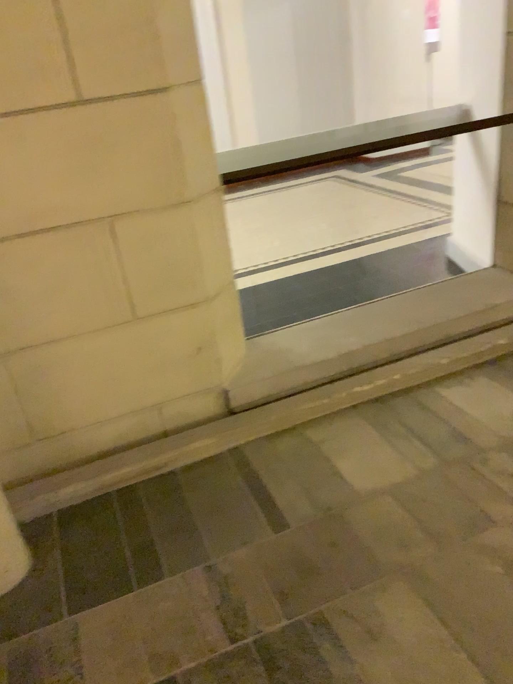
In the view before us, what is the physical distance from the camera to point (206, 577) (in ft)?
5.59

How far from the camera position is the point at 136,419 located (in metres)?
2.37

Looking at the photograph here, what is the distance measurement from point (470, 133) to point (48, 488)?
9.14ft

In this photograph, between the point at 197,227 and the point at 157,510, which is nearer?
the point at 157,510

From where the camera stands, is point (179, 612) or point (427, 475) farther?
point (427, 475)

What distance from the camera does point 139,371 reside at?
229cm

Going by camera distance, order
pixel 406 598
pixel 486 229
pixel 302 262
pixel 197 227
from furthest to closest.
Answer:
pixel 302 262 > pixel 486 229 > pixel 197 227 > pixel 406 598

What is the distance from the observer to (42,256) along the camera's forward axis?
1994 mm

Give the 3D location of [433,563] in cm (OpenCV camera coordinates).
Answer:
(51, 66, 164)

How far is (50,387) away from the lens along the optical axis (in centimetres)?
219

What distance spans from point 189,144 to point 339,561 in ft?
4.84

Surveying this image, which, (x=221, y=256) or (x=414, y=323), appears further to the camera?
(x=414, y=323)

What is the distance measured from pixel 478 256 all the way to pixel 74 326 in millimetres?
2413

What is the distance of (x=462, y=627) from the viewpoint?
4.79 ft

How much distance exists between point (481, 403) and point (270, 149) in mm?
1572

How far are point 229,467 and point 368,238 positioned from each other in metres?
2.73

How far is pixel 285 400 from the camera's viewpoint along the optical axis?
2420 millimetres

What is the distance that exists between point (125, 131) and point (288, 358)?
3.88 ft

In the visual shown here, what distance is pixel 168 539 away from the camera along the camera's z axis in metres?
1.86

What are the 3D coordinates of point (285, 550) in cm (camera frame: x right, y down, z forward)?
(9, 67, 175)

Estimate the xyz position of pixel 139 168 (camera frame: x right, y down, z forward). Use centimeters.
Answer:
(-41, -58, 199)

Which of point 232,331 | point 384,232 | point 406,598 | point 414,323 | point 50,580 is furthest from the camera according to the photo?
point 384,232

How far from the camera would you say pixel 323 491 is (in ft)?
6.47
